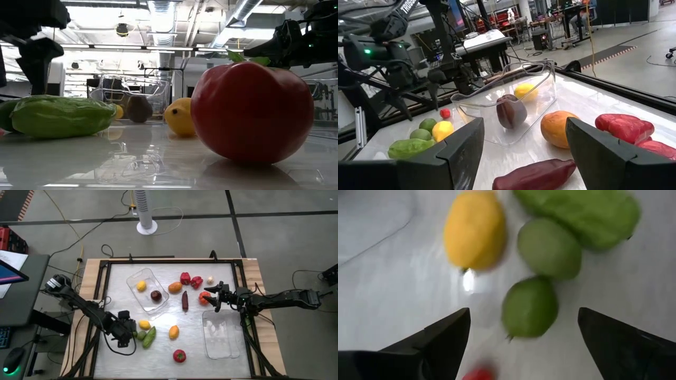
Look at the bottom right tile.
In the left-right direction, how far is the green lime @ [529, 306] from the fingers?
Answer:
7 mm right, approximately.
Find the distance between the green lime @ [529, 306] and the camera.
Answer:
Close to 142 mm.
